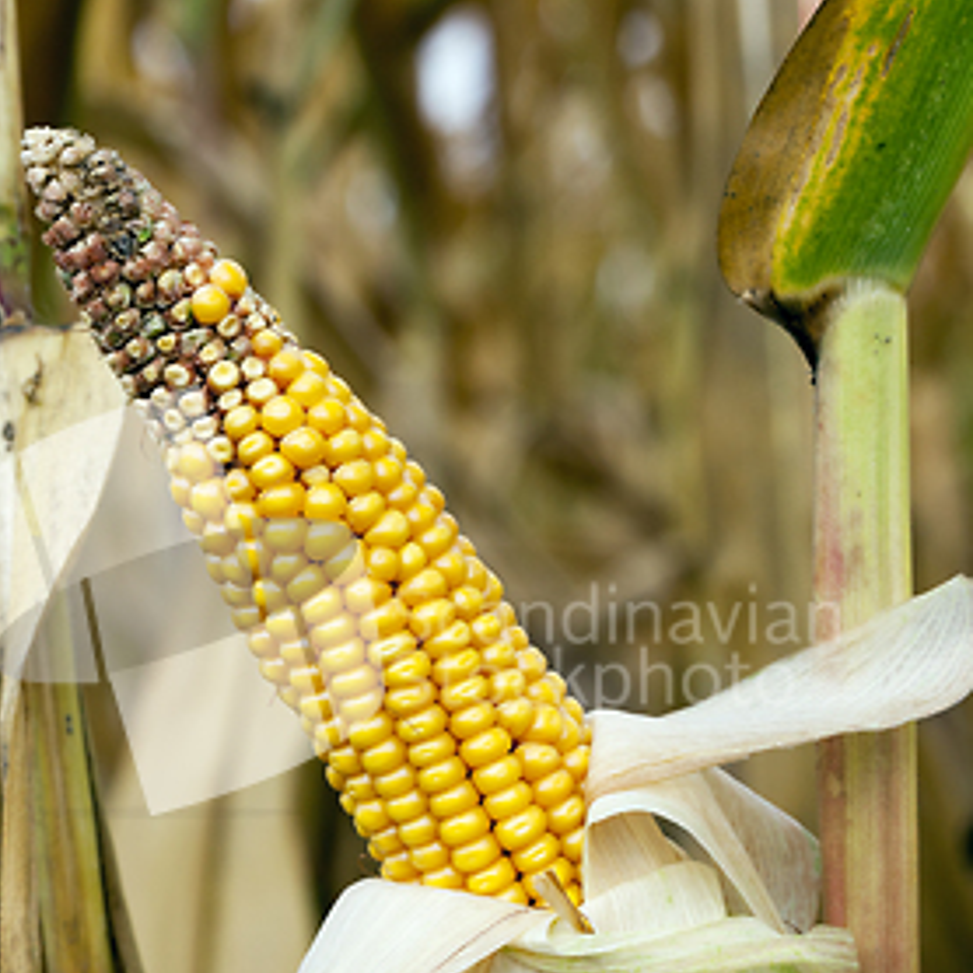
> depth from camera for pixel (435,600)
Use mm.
Approximately 317 millimetres.
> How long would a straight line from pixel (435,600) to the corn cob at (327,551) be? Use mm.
Approximately 21 millimetres.
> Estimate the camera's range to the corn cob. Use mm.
Approximately 312 millimetres.
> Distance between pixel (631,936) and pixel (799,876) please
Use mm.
Approximately 57 millimetres.
